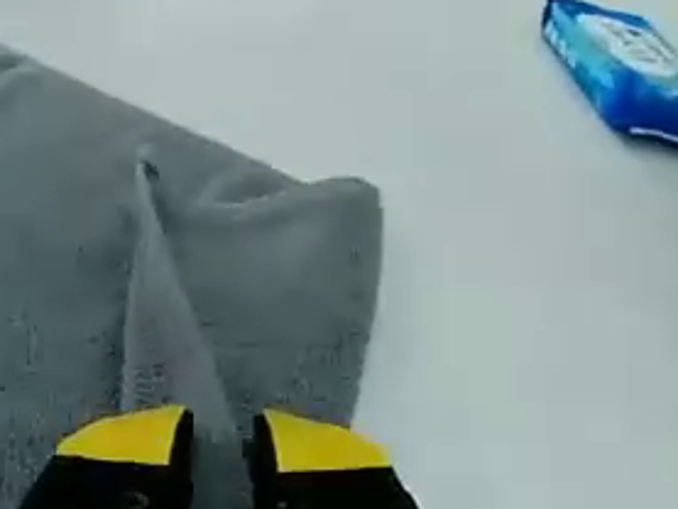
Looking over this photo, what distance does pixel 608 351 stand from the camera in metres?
0.186

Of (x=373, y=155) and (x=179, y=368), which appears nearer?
(x=179, y=368)

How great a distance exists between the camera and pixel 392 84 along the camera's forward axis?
295 millimetres

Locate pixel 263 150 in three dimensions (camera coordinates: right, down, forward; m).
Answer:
(-0.035, -0.049, 0.236)

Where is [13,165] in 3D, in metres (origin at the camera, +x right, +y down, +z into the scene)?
(-0.149, -0.038, 0.202)

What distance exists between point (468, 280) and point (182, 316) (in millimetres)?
111

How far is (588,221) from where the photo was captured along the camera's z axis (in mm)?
236

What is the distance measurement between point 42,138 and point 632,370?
0.286 m

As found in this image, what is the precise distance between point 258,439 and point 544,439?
0.105 metres

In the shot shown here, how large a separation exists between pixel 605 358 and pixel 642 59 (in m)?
0.236

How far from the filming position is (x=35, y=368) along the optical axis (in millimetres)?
143

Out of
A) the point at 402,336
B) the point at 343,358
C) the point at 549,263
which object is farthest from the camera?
the point at 549,263

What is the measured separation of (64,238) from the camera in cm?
18.0

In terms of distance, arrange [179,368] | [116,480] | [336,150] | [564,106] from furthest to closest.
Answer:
[564,106], [336,150], [179,368], [116,480]

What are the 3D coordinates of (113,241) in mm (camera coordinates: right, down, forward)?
(-85, -4, 184)

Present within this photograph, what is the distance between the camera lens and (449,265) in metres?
0.204

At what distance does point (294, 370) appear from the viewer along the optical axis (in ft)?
0.494

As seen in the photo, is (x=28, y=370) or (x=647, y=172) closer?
(x=28, y=370)

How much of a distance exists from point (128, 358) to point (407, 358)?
9.0cm

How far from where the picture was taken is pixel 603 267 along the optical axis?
21.6 cm

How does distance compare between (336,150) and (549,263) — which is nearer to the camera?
(549,263)

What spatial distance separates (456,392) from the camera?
0.549 feet

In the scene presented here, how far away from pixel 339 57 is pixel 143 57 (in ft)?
0.406
